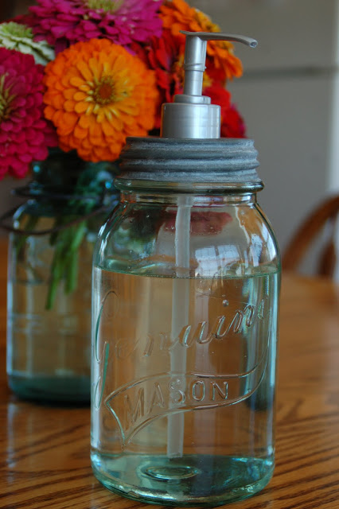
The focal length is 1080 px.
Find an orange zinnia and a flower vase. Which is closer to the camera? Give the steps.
Orange zinnia: pixel (99, 98), depth: about 64.0 cm
Flower vase: pixel (55, 277), depth: about 71.9 cm
Depths: 64.0 < 71.9
Closer: orange zinnia
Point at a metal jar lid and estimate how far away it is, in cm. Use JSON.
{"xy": [189, 162], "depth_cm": 55.3}
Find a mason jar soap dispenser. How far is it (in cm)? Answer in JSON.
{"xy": [186, 312], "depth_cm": 57.8}
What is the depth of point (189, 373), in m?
0.579
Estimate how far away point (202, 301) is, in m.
0.577
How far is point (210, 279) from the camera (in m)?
0.574
